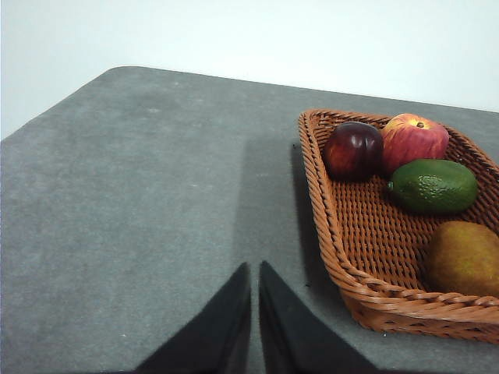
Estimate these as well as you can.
- side offset from the jaws to the yellowish fruit at (464, 257): Right by 140mm
- the wicker basket at (374, 292) L/R of the gripper: Right
- the red fruit at (413, 140) from gripper fingertips: 299mm
- depth reading for the yellowish fruit at (464, 257): 240mm
- the green avocado at (433, 185) left/right of gripper: Right
- fingertips to the green avocado at (433, 185) along approach axis: 200mm
- Up or down in image to aim the gripper at the wicker basket at (374, 292): Down
- the dark purple fruit at (352, 149) lateral side relative to the gripper: Right
